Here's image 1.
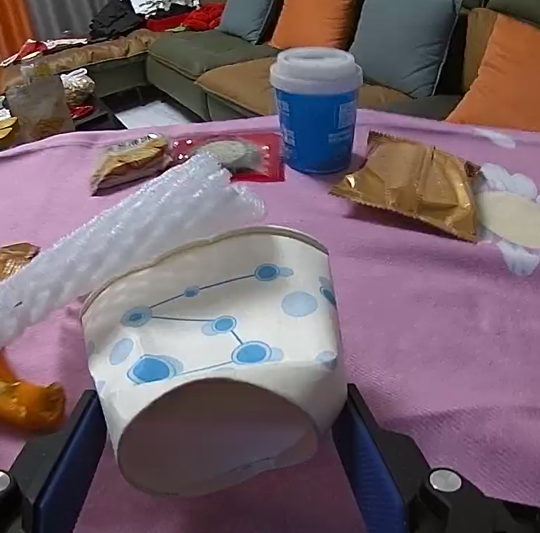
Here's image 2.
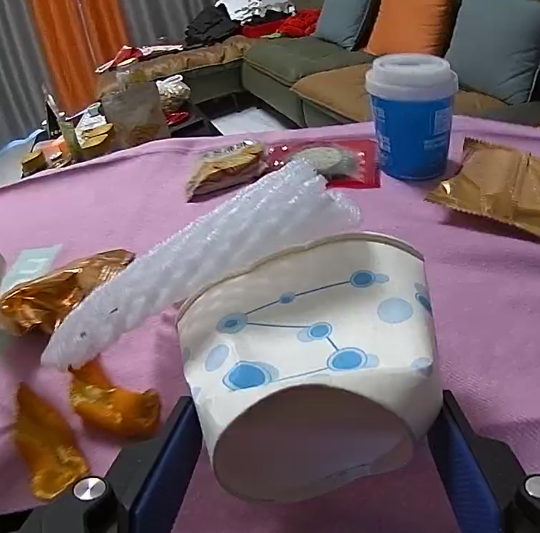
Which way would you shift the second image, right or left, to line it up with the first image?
left
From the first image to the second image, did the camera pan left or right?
left
